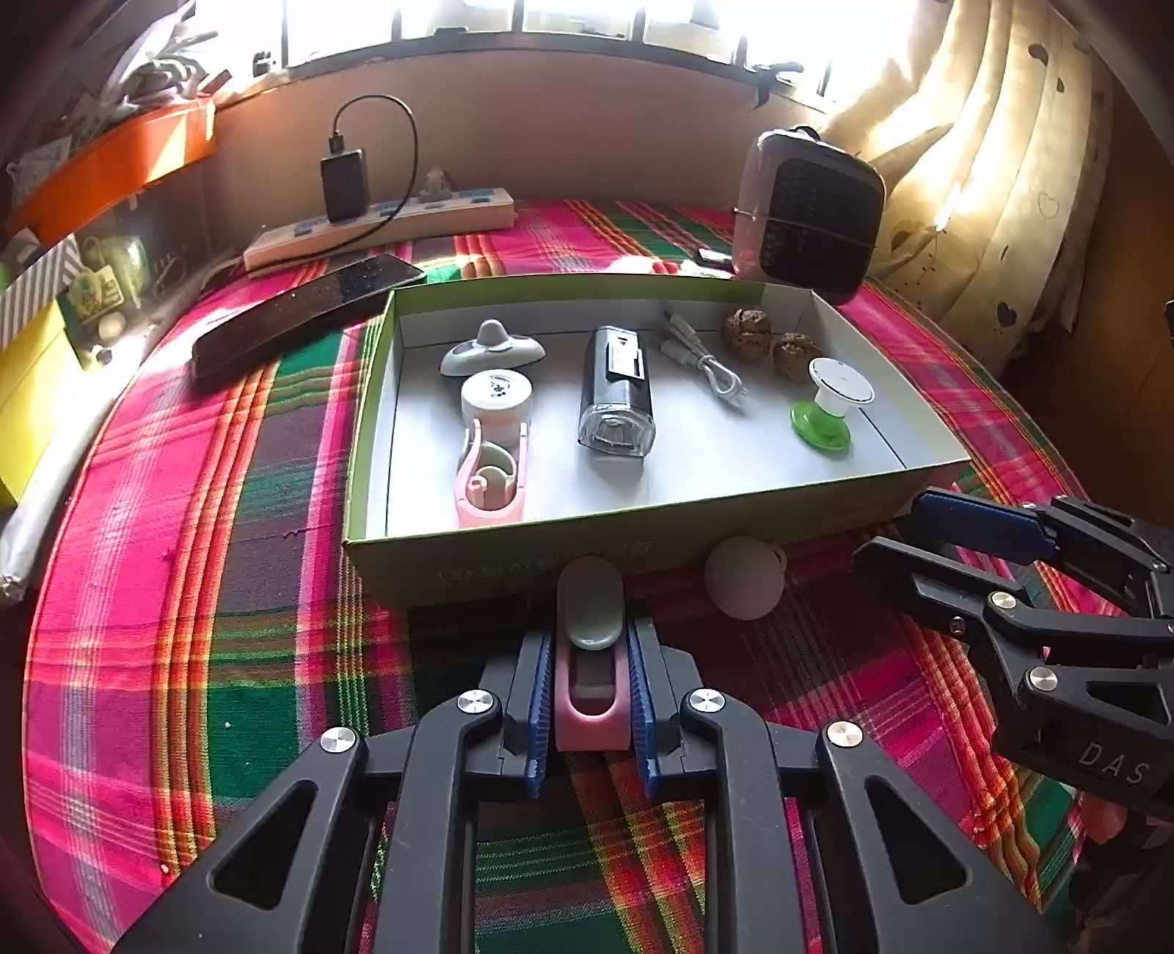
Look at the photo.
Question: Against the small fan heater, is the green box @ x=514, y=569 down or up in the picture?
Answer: Down.

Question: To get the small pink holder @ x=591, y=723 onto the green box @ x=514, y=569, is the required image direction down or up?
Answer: Up.

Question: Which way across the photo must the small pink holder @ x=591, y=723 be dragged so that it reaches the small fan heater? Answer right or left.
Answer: Right.

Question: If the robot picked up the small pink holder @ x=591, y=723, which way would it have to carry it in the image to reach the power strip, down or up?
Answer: Up.

